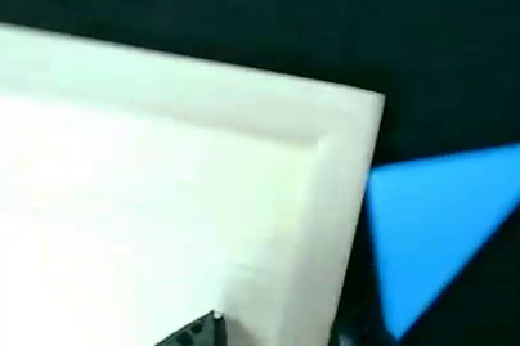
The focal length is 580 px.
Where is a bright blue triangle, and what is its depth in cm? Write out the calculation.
Pixel: (435, 209)
Endpoints: (391, 165), (481, 244)
Span in pixels = √((481 − 391)² + (244 − 165)²) = 120 px
Actual span ≈ 2.3 cm
Distance from the camera = focal length × actual span / span in pixels = 580 × 2.3 / 120 = 11.1 cm
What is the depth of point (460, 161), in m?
0.11
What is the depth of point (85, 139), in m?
0.12
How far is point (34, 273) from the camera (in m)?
0.13
